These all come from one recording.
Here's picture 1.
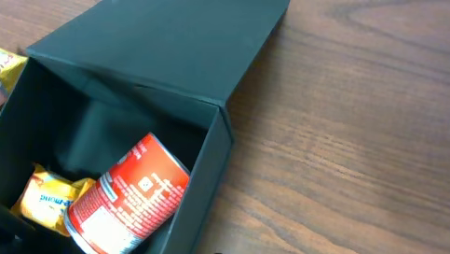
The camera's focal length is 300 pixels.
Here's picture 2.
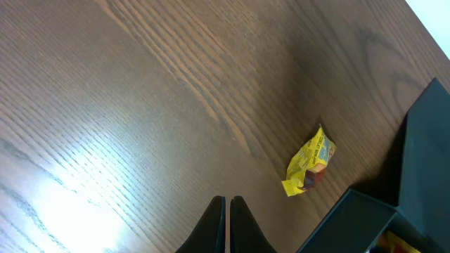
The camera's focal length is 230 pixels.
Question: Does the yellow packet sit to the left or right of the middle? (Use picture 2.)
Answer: Right.

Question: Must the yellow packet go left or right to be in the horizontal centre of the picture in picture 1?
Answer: Right.

